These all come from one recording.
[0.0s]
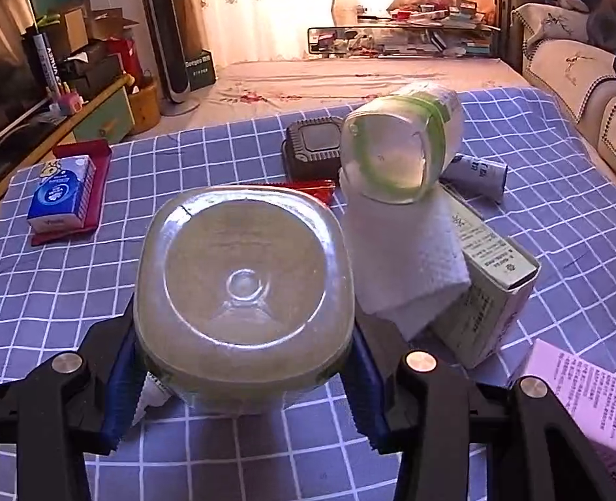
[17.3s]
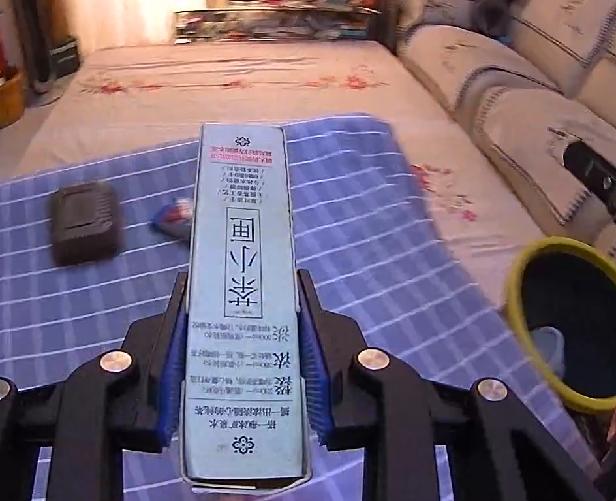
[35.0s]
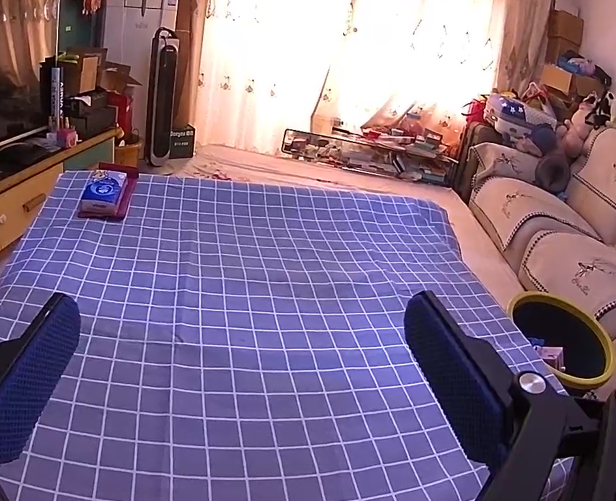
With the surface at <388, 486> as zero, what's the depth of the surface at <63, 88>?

about 55.4 inches

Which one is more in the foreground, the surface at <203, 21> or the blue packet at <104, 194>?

the blue packet at <104, 194>

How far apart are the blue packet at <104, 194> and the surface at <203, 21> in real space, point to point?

about 102.8 inches

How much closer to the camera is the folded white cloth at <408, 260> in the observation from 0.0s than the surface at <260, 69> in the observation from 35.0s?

98.1 inches

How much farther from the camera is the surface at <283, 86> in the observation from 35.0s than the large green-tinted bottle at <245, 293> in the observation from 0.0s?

104.9 inches

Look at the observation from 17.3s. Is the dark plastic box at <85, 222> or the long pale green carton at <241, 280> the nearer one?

the long pale green carton

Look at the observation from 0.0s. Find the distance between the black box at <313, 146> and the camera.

about 13.2 inches

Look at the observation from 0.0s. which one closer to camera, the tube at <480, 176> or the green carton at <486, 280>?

the green carton

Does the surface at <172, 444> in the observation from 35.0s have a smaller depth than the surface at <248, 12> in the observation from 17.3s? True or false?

true

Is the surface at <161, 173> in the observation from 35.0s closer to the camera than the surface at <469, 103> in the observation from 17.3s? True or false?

false

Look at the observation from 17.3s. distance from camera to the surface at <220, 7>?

about 85.0 inches

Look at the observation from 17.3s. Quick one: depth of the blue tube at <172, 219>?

about 12.5 inches

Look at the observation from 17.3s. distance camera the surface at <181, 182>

about 13.6 inches

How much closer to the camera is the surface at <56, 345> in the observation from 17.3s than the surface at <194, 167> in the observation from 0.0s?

4.8 inches

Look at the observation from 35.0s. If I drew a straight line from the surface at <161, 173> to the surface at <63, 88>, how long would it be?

about 31.9 inches

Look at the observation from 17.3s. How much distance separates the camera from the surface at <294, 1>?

about 81.6 inches

